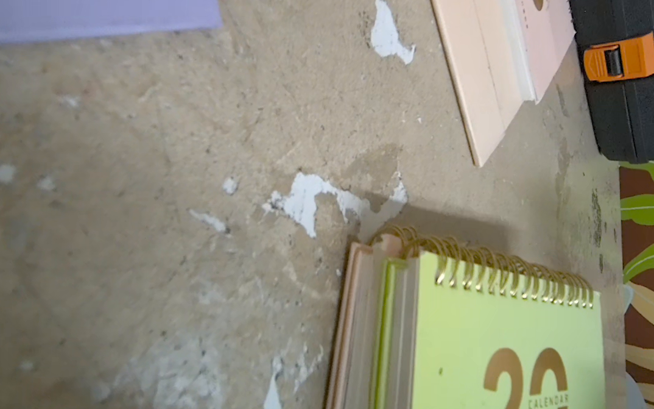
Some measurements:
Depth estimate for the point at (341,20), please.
Roughly 13.1 cm
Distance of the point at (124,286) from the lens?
Roughly 8.4 cm
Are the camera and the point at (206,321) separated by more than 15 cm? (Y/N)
N
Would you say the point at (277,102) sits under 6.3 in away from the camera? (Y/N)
Y
